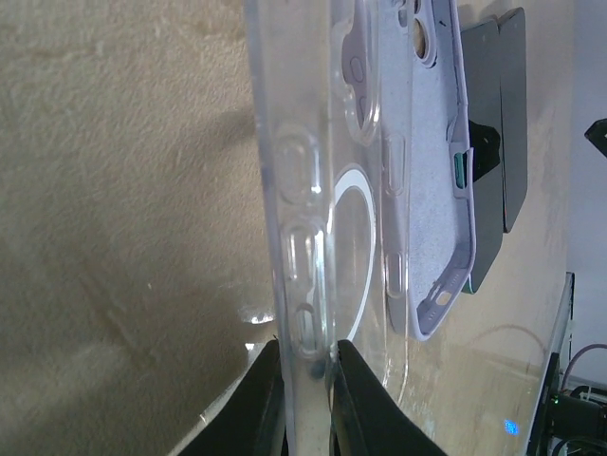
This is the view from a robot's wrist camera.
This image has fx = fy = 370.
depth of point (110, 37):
6.5 centimeters
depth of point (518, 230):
33.5 centimeters
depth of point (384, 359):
15.3 centimeters
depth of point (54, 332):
6.2 centimeters
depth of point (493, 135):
22.2 centimeters
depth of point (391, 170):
13.6 centimeters
